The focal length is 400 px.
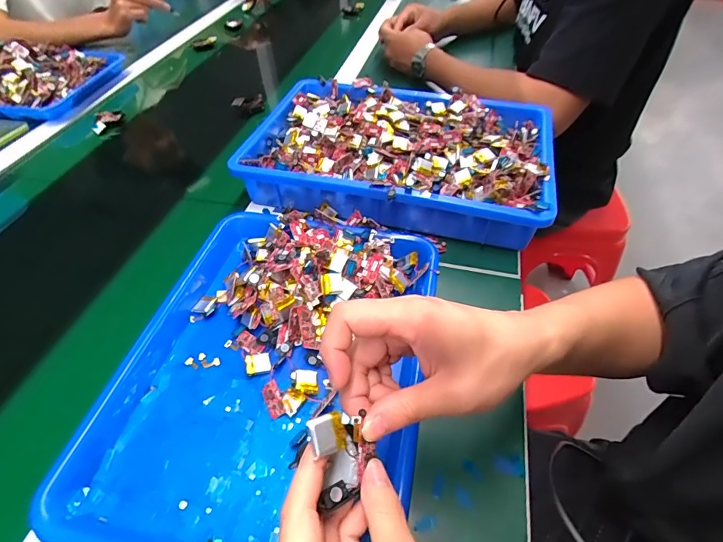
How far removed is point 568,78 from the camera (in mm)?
575

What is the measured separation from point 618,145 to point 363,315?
2.570 ft

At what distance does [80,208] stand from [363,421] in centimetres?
234.2

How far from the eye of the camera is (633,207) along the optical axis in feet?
5.674

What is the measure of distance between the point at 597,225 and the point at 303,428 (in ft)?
2.785

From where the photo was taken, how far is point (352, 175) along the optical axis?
1.602 feet

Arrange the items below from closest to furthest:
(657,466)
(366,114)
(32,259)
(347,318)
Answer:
(347,318), (657,466), (366,114), (32,259)

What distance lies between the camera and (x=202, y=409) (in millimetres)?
336

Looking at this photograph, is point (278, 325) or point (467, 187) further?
point (467, 187)

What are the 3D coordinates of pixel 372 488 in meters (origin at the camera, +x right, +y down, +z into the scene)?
(0.006, 0.116, 0.217)

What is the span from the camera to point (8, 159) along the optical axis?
602mm

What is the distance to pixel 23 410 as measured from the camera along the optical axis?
831 mm

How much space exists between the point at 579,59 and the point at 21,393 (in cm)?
117.4

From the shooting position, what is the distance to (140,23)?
87.7 cm

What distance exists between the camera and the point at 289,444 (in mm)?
317

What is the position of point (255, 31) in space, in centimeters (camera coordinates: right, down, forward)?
(-28.2, -64.0, 108.3)

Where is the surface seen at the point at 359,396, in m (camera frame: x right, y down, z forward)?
(-0.001, 0.076, 0.245)

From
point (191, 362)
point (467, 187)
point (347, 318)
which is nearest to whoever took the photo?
point (347, 318)

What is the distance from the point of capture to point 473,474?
31.4 centimetres

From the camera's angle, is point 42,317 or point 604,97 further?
point 42,317

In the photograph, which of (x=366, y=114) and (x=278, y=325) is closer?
(x=278, y=325)

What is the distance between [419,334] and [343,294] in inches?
6.83

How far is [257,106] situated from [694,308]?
0.640 m
